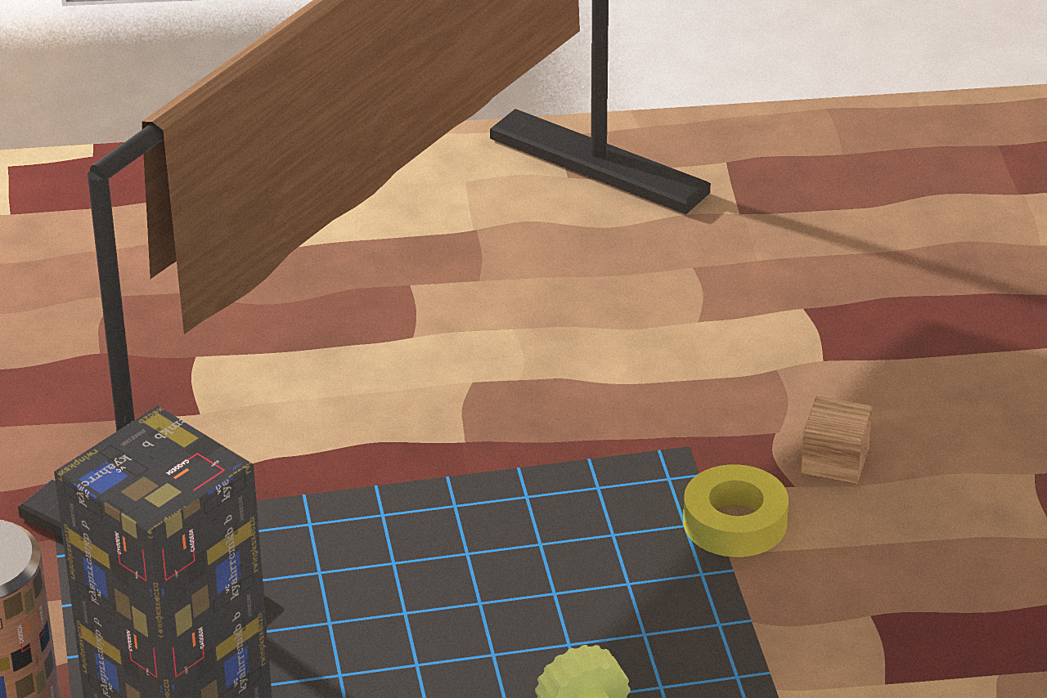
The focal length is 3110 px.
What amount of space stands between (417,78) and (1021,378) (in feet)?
1.380

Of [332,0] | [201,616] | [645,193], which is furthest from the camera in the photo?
[645,193]

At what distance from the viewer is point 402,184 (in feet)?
6.900

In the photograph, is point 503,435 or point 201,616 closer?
point 201,616

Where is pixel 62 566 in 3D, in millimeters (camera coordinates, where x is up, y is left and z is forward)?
(-126, 267, 1800)

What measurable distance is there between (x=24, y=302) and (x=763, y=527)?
521 millimetres

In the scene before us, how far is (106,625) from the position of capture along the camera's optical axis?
5.183ft

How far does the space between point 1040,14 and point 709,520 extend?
1960mm

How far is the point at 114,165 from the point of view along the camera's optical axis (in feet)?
5.387

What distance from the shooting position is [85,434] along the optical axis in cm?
189.5

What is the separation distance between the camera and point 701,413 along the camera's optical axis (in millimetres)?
1907

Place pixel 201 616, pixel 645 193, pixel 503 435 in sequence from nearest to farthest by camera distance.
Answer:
pixel 201 616 < pixel 503 435 < pixel 645 193

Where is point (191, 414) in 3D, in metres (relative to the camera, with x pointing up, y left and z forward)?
(-0.040, 0.204, 1.910)

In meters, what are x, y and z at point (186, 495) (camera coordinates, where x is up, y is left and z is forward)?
(-0.072, 0.165, 1.524)

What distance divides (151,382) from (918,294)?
1.617 ft

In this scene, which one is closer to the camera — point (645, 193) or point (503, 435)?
point (503, 435)

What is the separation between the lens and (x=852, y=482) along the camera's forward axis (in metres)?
1.853

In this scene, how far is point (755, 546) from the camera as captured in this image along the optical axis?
1799 mm

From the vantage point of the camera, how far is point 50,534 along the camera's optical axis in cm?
182.2

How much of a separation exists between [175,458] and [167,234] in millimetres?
223

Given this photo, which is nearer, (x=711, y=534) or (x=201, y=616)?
(x=201, y=616)

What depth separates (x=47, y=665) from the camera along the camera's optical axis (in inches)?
65.37

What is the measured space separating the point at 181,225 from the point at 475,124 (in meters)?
0.485
